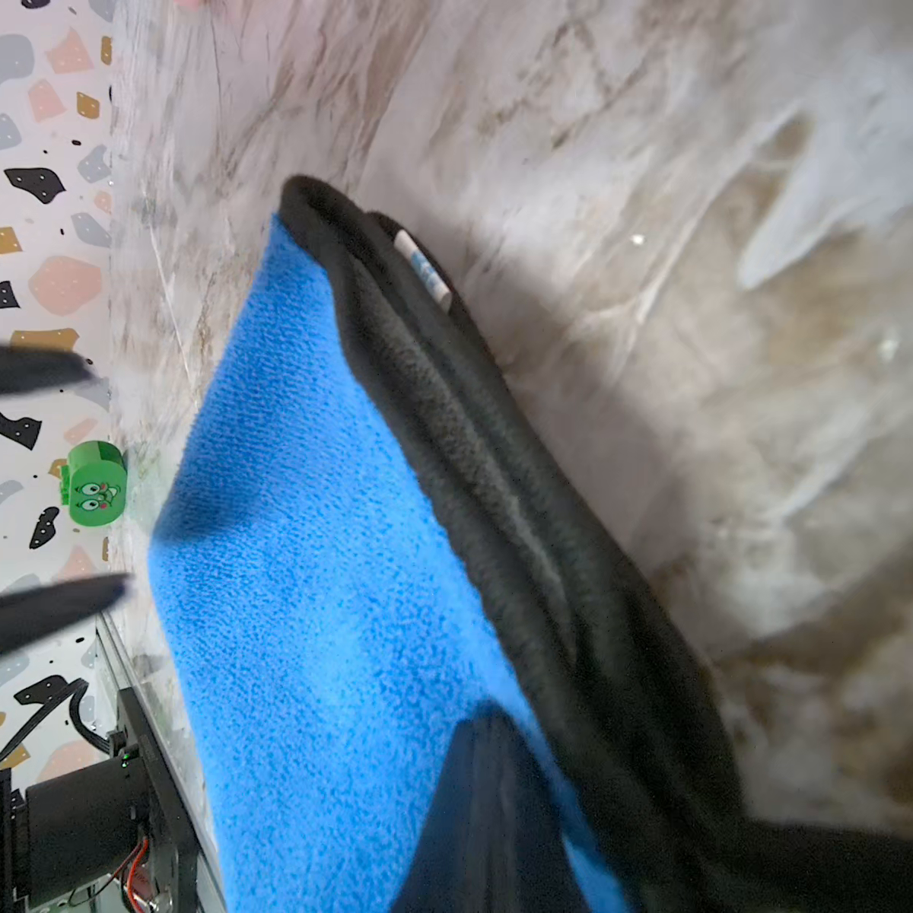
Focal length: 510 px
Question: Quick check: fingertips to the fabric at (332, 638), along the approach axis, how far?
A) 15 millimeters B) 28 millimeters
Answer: B

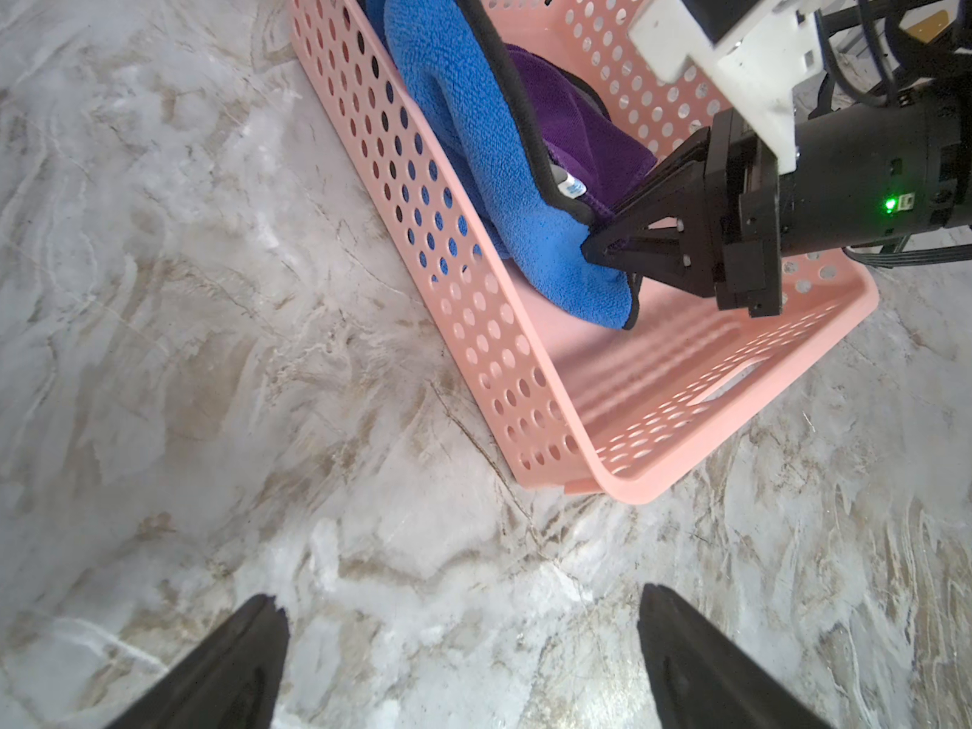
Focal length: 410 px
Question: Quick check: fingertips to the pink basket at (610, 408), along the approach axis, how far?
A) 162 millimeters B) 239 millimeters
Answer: A

